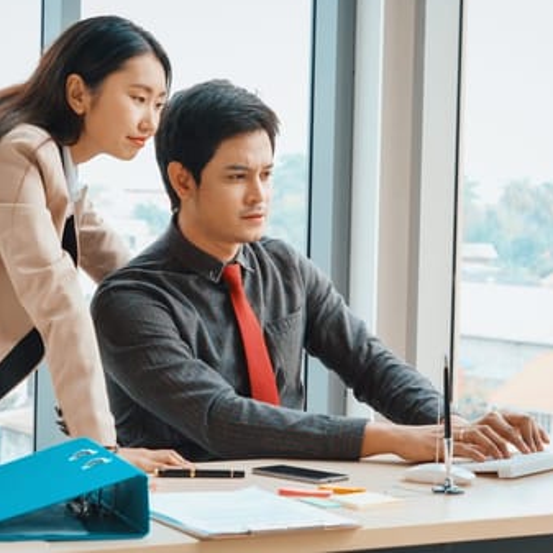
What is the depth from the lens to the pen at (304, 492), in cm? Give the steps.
Opposite edges: (276, 491), (331, 495)
Physical size parallel to the image plane ≈ 7.8 cm
Size in pixels = √((331 − 276)² + (495 − 491)²) = 55 px
Focal length ≈ 1400 px
Distance from the camera = focal length × physical size / size in pixels = 1400 × 7.8 / 55 = 198.5 cm
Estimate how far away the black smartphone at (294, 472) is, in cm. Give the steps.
Opposite edges: (253, 467), (344, 480)
Physical size parallel to the image plane ≈ 13.9 cm
Size in pixels = √((344 − 253)² + (480 − 467)²) = 92 px
Distance from the camera = focal length × physical size / size in pixels = 1400 × 13.9 / 92 = 211.5 cm
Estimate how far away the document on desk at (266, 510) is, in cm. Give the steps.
Opposite edges: (156, 521), (335, 512)
Physical size parallel to the image plane ≈ 22.6 cm
Size in pixels = √((335 − 156)² + (521 − 512)²) = 179 px
Distance from the camera = focal length × physical size / size in pixels = 1400 × 22.6 / 179 = 176.8 cm
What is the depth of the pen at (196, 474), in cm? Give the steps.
Opposite edges: (157, 473), (245, 473)
Physical size parallel to the image plane ≈ 13.3 cm
Size in pixels = 245 − 157 = 88 px
Distance from the camera = focal length × physical size / size in pixels = 1400 × 13.3 / 88 = 211.6 cm
